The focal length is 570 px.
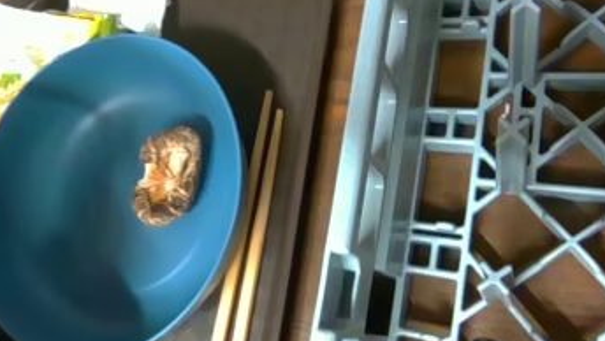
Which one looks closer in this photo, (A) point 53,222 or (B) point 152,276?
(B) point 152,276

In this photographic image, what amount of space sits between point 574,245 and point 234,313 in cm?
17.4

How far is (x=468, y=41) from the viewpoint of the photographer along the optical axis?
32.3 centimetres

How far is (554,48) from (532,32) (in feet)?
0.227

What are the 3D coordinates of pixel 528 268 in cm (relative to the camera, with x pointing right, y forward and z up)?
(10.3, 28.1, -4.5)

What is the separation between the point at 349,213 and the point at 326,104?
0.135 m

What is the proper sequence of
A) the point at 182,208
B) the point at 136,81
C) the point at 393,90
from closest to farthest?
the point at 393,90
the point at 182,208
the point at 136,81

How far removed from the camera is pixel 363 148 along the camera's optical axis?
228 mm

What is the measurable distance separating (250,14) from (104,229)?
0.569 feet

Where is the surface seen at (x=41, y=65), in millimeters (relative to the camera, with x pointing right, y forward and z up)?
(-191, 397, 77)

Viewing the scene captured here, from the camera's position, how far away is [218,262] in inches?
11.69

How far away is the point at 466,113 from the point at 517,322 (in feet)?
0.340

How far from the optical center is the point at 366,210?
24.0 centimetres

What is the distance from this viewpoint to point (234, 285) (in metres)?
0.328

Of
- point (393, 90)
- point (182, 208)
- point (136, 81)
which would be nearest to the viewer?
point (393, 90)

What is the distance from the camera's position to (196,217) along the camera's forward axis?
349 mm

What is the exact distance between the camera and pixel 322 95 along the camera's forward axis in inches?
13.69

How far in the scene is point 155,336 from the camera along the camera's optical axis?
0.941 ft

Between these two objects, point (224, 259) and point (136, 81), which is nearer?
point (224, 259)

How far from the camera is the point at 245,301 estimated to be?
1.063 feet

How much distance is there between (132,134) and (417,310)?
21.5cm

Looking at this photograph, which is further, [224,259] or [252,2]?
[252,2]

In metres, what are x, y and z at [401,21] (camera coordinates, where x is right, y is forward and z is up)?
(0.043, 0.267, 0.066)
